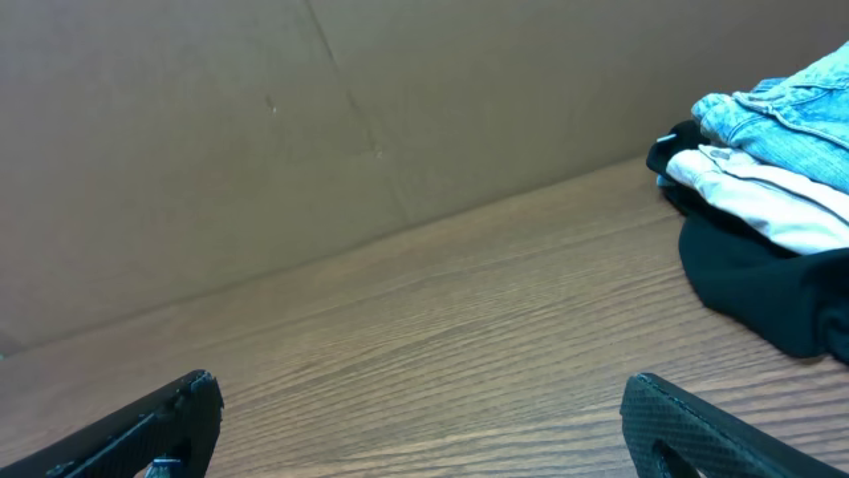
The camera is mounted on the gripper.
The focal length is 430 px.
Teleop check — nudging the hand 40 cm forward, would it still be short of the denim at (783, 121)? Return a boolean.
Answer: False
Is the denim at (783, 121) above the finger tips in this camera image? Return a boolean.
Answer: True.
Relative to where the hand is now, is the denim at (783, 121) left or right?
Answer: For the denim at (783, 121), it's right.
